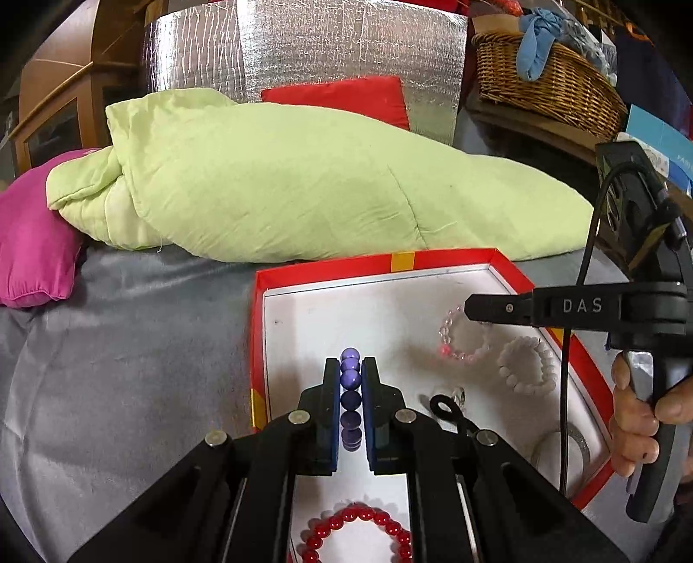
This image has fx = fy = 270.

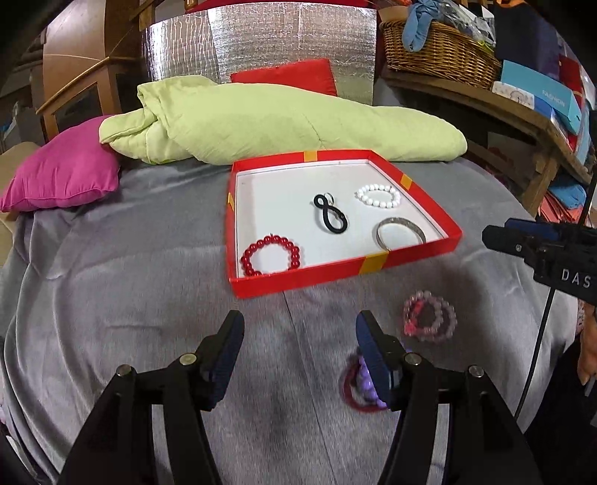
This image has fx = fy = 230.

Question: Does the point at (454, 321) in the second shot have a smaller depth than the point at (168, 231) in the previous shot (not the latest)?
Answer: Yes

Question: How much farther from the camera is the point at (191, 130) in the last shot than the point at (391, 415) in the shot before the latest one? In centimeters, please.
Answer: 25.8

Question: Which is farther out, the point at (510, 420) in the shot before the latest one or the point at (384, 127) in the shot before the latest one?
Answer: point at (384, 127) in the shot before the latest one

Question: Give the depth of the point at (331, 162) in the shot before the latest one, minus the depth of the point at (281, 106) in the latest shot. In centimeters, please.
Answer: -13.7

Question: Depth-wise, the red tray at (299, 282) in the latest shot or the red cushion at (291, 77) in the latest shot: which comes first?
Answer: red tray

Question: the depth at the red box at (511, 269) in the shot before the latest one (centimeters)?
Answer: 25.3

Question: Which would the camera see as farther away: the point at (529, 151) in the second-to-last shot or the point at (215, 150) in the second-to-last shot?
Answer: point at (529, 151) in the second-to-last shot

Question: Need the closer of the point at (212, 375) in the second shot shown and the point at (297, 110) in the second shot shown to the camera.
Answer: point at (212, 375) in the second shot shown

